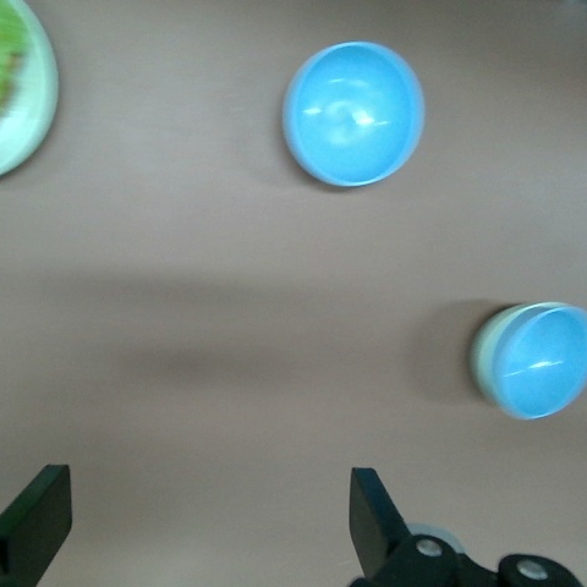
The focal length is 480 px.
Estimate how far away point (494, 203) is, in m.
0.553
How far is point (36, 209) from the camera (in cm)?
49.4
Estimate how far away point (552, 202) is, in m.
0.561
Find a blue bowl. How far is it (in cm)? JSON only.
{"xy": [354, 100], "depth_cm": 50.3}
